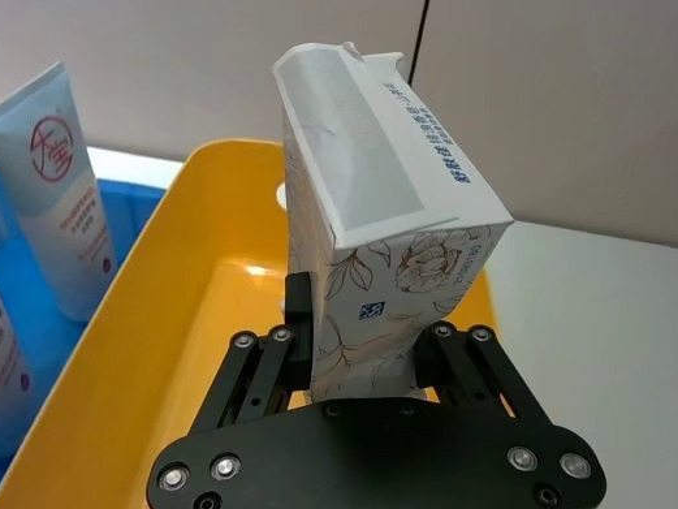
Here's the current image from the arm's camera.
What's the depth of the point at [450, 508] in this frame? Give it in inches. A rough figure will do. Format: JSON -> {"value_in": 4}
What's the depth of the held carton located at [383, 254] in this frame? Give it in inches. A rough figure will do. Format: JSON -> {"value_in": 4}
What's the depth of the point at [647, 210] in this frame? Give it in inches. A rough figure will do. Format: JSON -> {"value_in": 18}
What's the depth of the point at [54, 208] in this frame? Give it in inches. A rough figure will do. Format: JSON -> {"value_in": 12}
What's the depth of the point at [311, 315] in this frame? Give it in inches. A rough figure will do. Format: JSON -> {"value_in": 6}
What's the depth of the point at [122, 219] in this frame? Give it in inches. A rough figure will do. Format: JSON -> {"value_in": 16}
